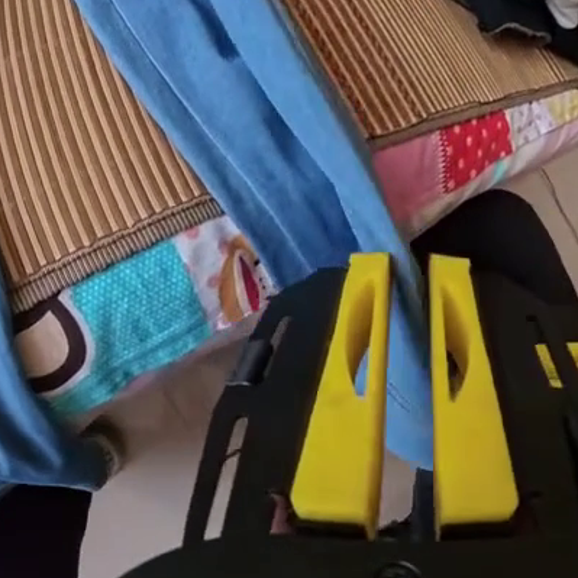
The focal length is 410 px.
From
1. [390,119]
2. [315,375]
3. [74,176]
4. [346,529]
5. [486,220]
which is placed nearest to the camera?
[346,529]

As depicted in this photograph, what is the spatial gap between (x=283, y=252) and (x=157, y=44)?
0.134m

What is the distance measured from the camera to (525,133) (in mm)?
330

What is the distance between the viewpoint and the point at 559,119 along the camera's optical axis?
0.356 metres

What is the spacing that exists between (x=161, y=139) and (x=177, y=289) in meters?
0.077

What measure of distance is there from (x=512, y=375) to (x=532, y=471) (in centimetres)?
2.3

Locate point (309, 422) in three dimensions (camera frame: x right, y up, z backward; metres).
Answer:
(0.003, -0.026, -0.078)

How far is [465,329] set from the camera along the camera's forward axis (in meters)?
0.089

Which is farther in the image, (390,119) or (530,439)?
(390,119)

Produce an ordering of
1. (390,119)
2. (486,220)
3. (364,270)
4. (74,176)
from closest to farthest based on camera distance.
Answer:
1. (364,270)
2. (74,176)
3. (390,119)
4. (486,220)

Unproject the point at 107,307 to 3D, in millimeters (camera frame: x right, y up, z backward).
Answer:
(-86, -9, -191)

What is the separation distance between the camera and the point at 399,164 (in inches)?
10.33

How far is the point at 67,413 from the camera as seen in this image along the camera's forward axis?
0.644ft

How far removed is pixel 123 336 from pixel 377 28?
0.270 metres

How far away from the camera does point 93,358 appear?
192mm

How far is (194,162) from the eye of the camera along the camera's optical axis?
7.91 inches

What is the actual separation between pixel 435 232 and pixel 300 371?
0.288 metres

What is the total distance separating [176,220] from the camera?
20.3 cm

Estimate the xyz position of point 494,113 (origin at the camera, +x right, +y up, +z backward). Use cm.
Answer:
(17.0, 15.4, -30.2)

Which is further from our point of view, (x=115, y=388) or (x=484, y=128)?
(x=484, y=128)

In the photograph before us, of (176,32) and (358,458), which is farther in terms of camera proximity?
(176,32)

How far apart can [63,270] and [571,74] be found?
54.2 centimetres

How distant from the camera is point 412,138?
0.866ft
